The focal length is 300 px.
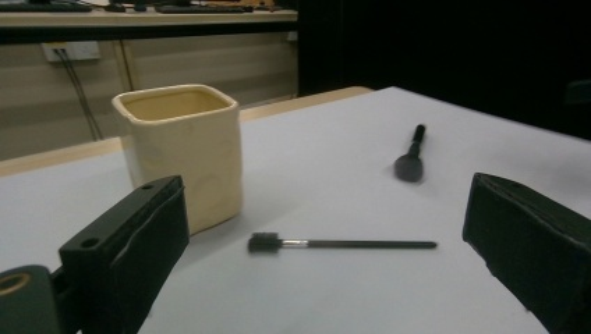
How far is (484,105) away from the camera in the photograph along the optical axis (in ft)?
3.212

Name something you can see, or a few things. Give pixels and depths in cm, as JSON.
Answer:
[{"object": "thin brush", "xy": [335, 244], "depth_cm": 26.0}, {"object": "cup", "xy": [181, 152], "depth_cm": 21.6}]

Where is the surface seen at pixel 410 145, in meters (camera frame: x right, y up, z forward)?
(0.153, 0.029, 0.404)

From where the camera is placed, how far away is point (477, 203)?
84mm

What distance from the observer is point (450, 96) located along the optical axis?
3.535ft

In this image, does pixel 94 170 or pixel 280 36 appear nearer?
pixel 94 170

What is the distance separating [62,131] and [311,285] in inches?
54.79

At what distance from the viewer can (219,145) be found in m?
0.234

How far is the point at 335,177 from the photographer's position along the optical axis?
1.170 ft

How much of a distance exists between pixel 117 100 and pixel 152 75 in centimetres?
131.2

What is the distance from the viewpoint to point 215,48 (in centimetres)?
152.9

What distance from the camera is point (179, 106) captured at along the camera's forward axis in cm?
27.9

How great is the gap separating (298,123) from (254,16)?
1007 mm

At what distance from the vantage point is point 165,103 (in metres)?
0.270

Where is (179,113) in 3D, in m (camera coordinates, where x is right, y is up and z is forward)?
(-0.109, 0.050, 0.281)

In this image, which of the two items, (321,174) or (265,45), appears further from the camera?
(265,45)

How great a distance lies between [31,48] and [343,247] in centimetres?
134.1
